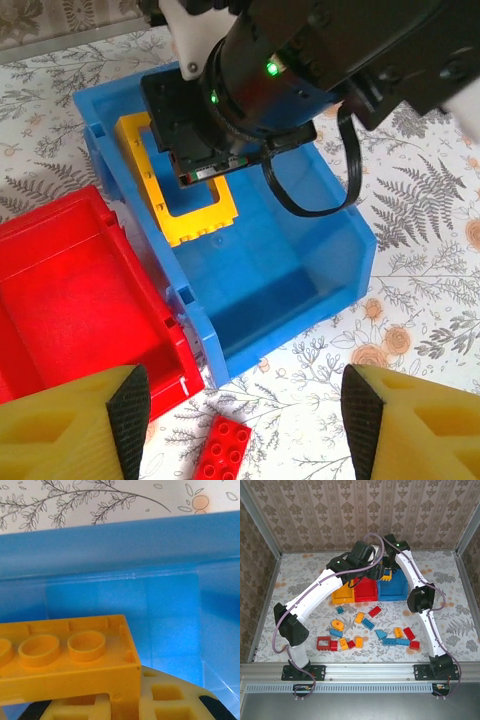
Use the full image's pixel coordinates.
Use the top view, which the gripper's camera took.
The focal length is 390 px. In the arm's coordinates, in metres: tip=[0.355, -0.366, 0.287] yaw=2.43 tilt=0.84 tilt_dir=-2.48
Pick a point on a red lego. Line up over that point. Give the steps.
Red lego: pixel (222, 450)
Where the gripper would land: (181, 389)
Gap right in the image ≈ 0.036 m
Gap up in the image ≈ -0.046 m
Image right, in the arm's axes = (cos(yaw), sin(yaw)) = (cos(2.43), sin(2.43)) = (-0.757, 0.653)
Image up, in the arm's axes = (-sin(yaw), cos(yaw)) = (-0.653, -0.757)
Move = gap right × image right + gap up × image up = 0.036 × (-0.757, 0.653) + (-0.046) × (-0.653, -0.757) = (0.003, 0.058) m
Target = tip + move = (0.355, -0.366) + (0.003, 0.058) = (0.358, -0.308) m
Length of the move = √(0.003² + 0.058²) = 0.058 m
Lined up to begin with (within 0.02 m)? 0.058 ≥ 0.02, so no
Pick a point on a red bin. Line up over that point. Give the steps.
Red bin: pixel (65, 300)
Where the gripper would land: (181, 389)
Gap right in the image ≈ -0.102 m
Gap up in the image ≈ 0.074 m
Image right, in the arm's axes = (cos(yaw), sin(yaw)) = (cos(2.43), sin(2.43)) = (-0.757, 0.653)
Image up, in the arm's axes = (-sin(yaw), cos(yaw)) = (-0.653, -0.757)
Move = gap right × image right + gap up × image up = -0.102 × (-0.757, 0.653) + 0.074 × (-0.653, -0.757) = (0.029, -0.123) m
Target = tip + move = (0.355, -0.366) + (0.029, -0.123) = (0.384, -0.489) m
Length of the move = √(0.029² + (-0.123)²) = 0.126 m
Lined up to begin with (within 0.02 m)? 0.126 ≥ 0.02, so no
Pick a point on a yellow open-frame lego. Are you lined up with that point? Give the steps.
Yellow open-frame lego: pixel (177, 195)
Where the gripper would land: (181, 389)
Gap right in the image ≈ -0.009 m
Gap up in the image ≈ 0.181 m
Image right, in the arm's axes = (cos(yaw), sin(yaw)) = (cos(2.43), sin(2.43)) = (-0.757, 0.653)
Image up, in the arm's axes = (-sin(yaw), cos(yaw)) = (-0.653, -0.757)
Move = gap right × image right + gap up × image up = -0.009 × (-0.757, 0.653) + 0.181 × (-0.653, -0.757) = (-0.111, -0.143) m
Target = tip + move = (0.355, -0.366) + (-0.111, -0.143) = (0.244, -0.509) m
Length of the move = √((-0.111)² + (-0.143)²) = 0.181 m
Lined up (within 0.02 m)? 0.181 ≥ 0.02, so no
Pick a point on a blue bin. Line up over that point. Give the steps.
Blue bin: pixel (335, 270)
Where the gripper would land: (181, 389)
Gap right in the image ≈ 0.130 m
Gap up in the image ≈ 0.097 m
Image right, in the arm's axes = (cos(yaw), sin(yaw)) = (cos(2.43), sin(2.43)) = (-0.757, 0.653)
Image up, in the arm's axes = (-sin(yaw), cos(yaw)) = (-0.653, -0.757)
Move = gap right × image right + gap up × image up = 0.130 × (-0.757, 0.653) + 0.097 × (-0.653, -0.757) = (-0.162, 0.011) m
Target = tip + move = (0.355, -0.366) + (-0.162, 0.011) = (0.193, -0.355) m
Length of the move = √((-0.162)² + 0.011²) = 0.162 m
Lined up to begin with (within 0.02 m)? 0.162 ≥ 0.02, so no
